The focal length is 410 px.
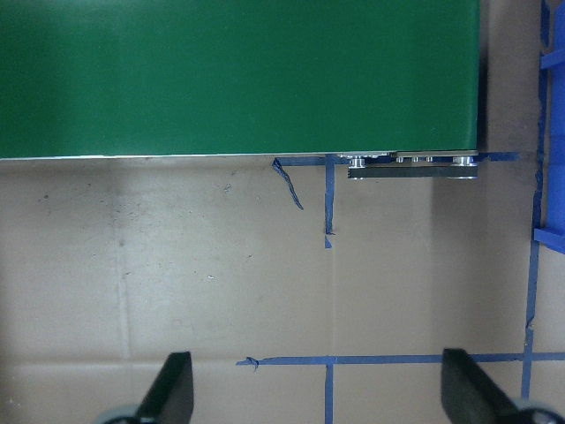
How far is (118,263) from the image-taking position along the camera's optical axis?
48.7cm

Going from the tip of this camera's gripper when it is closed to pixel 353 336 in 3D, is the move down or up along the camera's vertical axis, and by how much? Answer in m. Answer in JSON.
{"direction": "down", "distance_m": 0.092}

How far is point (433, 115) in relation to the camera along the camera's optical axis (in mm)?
392

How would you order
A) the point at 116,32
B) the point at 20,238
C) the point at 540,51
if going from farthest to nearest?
the point at 20,238 > the point at 540,51 > the point at 116,32

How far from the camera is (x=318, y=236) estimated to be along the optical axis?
1.573ft

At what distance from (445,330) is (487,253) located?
0.341ft

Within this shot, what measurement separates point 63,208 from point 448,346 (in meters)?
0.485

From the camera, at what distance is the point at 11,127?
398mm

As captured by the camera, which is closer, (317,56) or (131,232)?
(317,56)

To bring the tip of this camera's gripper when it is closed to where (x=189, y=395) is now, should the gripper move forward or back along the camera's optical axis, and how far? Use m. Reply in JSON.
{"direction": "back", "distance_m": 0.018}

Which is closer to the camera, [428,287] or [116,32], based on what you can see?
[116,32]

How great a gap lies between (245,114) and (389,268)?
24.4 centimetres

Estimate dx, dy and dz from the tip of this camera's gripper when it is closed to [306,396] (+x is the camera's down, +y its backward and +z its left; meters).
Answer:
(0.168, -0.343, -0.016)

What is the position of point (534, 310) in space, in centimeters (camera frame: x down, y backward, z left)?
(11.7, -48.6, -29.7)

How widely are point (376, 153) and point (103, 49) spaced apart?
0.278 metres

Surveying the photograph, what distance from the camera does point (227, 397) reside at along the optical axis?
1.657 ft

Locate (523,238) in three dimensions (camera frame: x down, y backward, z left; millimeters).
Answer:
(30, -476, -277)

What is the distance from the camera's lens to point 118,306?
49.3cm

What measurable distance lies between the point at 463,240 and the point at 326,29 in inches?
11.05

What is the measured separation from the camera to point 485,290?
484 millimetres

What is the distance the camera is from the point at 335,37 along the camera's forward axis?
0.385 m

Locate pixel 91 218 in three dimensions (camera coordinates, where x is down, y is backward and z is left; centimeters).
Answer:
(0.8, -48.1, 22.6)

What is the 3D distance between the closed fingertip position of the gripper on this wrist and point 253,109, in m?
0.284

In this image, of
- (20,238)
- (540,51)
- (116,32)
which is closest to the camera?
(116,32)

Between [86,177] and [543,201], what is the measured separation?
20.76 inches

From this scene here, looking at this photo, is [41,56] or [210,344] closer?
[41,56]

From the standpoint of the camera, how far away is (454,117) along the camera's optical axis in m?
0.391
